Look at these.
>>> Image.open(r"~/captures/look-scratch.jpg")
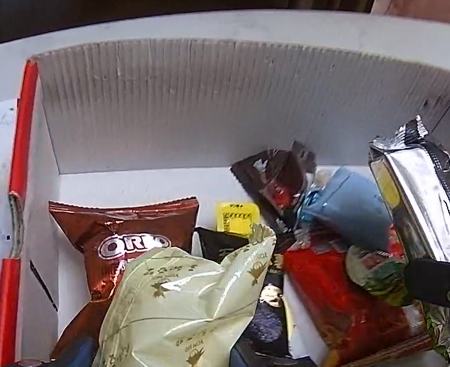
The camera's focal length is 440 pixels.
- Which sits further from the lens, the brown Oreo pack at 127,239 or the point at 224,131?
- the point at 224,131
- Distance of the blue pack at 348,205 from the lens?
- 10.8 inches
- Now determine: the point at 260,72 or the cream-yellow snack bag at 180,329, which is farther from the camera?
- the point at 260,72
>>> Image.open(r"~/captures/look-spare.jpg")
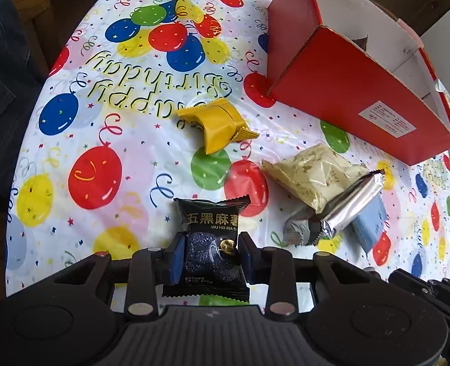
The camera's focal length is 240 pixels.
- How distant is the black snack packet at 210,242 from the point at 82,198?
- 4.2 inches
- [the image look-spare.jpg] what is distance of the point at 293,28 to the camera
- 7.9 inches
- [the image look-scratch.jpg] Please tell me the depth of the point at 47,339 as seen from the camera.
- 7.6 inches
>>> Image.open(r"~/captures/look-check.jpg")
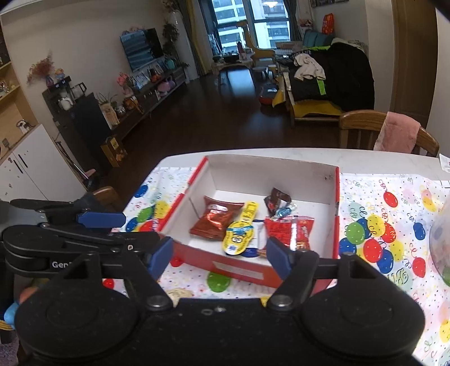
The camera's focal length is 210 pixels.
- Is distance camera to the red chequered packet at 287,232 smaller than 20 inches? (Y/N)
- Y
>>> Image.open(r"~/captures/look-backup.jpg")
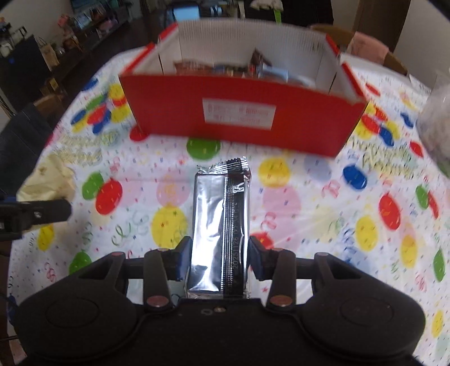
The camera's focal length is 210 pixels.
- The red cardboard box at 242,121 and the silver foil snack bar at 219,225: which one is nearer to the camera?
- the silver foil snack bar
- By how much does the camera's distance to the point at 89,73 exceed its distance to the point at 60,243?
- 64.7 inches
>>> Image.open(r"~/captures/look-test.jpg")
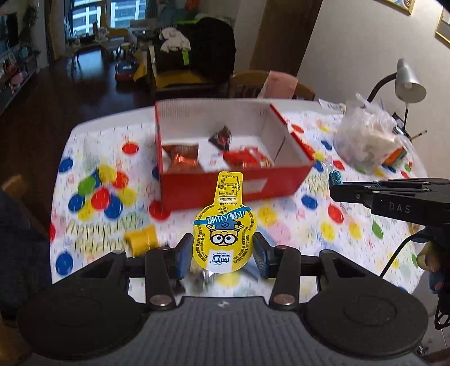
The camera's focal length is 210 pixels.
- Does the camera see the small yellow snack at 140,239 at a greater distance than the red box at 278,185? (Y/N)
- N
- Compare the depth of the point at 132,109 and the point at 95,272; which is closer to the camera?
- the point at 95,272
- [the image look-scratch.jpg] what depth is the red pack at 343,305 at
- 9.5 inches
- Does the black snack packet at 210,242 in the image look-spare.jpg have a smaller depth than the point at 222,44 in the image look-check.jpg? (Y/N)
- Y
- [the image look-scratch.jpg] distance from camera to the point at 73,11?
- 61.5 inches
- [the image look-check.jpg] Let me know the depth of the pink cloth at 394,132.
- 22.4 inches
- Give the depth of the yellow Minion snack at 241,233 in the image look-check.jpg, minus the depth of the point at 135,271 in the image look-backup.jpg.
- 12.1 inches
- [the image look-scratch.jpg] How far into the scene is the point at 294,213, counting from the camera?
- 11.1 inches
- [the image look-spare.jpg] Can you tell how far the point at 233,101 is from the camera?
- 9.1 inches
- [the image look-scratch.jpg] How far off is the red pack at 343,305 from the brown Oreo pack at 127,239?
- 5.1 inches
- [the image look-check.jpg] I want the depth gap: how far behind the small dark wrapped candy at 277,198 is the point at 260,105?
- 82.4 inches
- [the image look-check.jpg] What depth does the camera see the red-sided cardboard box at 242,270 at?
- 11.9 inches
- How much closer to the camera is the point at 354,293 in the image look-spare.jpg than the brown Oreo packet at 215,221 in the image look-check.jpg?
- 13.5 inches
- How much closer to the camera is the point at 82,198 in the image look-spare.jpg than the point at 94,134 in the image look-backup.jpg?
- 5.3 inches
